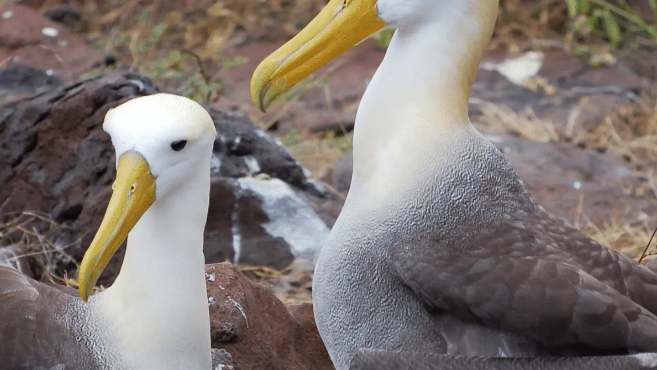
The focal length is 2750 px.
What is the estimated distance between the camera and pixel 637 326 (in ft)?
17.7

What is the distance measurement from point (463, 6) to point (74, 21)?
11.6m

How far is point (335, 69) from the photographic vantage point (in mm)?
16231

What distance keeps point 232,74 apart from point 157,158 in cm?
969

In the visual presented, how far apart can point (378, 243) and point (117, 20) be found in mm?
11797

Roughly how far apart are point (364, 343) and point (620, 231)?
19.0 feet

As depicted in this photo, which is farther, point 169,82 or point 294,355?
point 169,82

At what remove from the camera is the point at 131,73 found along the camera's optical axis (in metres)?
10.1

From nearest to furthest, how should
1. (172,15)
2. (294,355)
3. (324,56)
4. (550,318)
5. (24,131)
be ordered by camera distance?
(550,318), (324,56), (294,355), (24,131), (172,15)

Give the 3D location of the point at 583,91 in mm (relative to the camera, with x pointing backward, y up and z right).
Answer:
(-15864, 536, 1467)

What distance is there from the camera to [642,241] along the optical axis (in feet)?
37.4

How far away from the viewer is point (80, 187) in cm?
980

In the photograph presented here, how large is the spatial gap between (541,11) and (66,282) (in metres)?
8.73

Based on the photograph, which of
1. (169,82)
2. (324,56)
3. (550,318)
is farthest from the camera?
(169,82)

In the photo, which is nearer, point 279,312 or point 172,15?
point 279,312

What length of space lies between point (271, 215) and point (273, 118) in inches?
190

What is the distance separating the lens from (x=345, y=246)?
6067mm

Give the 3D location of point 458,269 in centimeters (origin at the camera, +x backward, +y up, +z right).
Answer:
(-567, -17, 27)

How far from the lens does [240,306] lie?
8.09m

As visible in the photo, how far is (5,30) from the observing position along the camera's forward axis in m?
15.6

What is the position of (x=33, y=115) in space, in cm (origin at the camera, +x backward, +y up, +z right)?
(-998, 25, -107)

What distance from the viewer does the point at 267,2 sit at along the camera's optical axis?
1804cm

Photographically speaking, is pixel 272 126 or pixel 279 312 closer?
pixel 279 312
